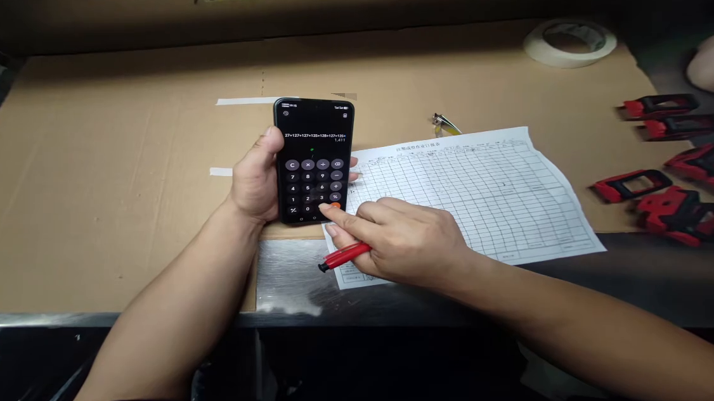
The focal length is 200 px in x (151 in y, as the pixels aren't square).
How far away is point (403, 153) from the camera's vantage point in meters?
0.280

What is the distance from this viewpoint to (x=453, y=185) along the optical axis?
28.1cm

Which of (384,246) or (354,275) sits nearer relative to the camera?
(384,246)

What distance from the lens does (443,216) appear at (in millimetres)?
186

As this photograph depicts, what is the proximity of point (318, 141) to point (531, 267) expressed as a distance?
30.3 centimetres

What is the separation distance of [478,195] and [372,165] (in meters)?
0.130

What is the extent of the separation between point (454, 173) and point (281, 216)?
22.3 centimetres

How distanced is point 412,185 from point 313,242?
0.494ft

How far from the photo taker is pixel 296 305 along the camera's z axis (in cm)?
22.2

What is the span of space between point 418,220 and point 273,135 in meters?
0.140

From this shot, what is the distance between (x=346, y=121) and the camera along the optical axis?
7.72 inches

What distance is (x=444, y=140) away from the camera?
29.6 centimetres

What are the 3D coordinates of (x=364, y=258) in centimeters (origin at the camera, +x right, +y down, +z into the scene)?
(0.5, 6.6, 18.3)

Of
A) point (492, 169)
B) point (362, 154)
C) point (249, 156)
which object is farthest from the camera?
point (492, 169)

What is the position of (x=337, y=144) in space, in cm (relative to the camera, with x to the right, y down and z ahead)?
(-2.1, -7.6, 20.2)

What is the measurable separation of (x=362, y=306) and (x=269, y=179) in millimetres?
212

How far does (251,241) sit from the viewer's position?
188 mm

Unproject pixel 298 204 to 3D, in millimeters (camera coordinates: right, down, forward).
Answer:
(-63, 6, 210)

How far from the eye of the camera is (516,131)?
0.324 m

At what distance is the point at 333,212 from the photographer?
19.5cm

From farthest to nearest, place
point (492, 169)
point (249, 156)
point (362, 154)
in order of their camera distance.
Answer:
point (492, 169), point (362, 154), point (249, 156)

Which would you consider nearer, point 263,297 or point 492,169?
point 263,297
